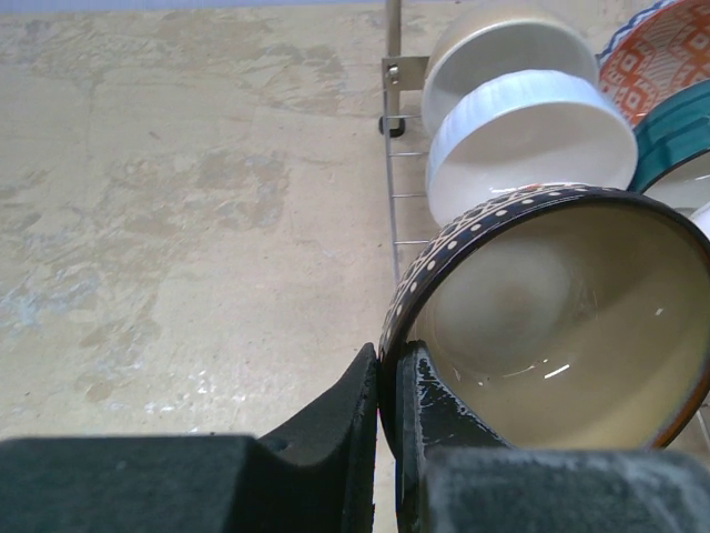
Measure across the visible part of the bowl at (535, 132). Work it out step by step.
Real size ~ 9.9 cm
Opposite edges: (429, 158), (622, 119)
Apparent size = sqrt((622 - 429)**2 + (158 - 119)**2) = 197 px
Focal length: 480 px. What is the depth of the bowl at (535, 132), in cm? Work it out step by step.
Distance = focal length * real size / apparent size = 480 * 9.9 / 197 = 24.1 cm
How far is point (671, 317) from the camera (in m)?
0.155
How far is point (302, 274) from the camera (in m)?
0.337
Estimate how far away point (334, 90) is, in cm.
44.0
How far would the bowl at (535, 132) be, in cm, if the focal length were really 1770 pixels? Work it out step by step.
Distance = focal length * real size / apparent size = 1770 * 9.9 / 197 = 88.9 cm
